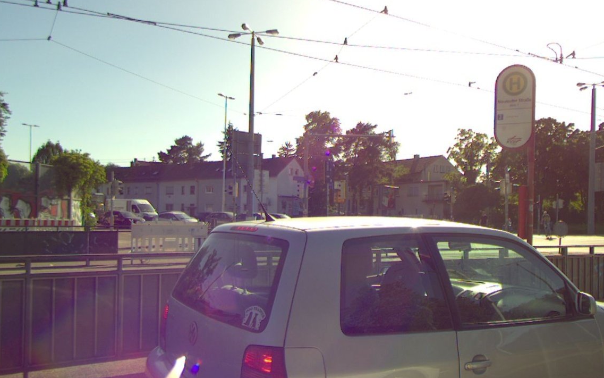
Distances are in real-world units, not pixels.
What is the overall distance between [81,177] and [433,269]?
30247 millimetres

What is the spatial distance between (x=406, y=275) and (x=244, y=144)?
30.3m

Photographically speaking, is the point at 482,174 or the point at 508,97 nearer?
the point at 508,97

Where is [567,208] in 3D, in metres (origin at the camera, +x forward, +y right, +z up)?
(77.33, 38.61, -2.85)

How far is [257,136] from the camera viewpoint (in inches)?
1317

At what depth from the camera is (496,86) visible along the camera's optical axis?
7818 mm

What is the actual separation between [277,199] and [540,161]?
34734mm

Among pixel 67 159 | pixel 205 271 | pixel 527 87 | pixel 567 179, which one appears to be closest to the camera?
pixel 205 271

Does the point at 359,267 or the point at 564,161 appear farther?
the point at 564,161

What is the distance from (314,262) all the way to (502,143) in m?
6.23

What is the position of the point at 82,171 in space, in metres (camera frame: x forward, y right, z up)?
(27.73, -11.79, 0.89)

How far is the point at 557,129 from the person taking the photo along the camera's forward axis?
67.0m

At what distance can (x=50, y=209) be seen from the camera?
25.9 meters

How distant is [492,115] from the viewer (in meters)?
7.83

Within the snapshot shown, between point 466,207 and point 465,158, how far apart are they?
6.55 meters

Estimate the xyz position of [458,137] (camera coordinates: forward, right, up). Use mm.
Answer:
(73792, 21706, 6842)

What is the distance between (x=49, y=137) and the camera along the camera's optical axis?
34914 millimetres

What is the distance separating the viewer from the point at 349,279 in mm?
3376

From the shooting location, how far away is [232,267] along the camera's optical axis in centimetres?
282

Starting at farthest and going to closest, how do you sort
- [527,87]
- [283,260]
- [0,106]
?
1. [0,106]
2. [527,87]
3. [283,260]

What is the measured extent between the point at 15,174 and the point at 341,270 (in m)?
41.7

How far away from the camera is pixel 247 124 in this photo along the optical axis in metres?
32.3
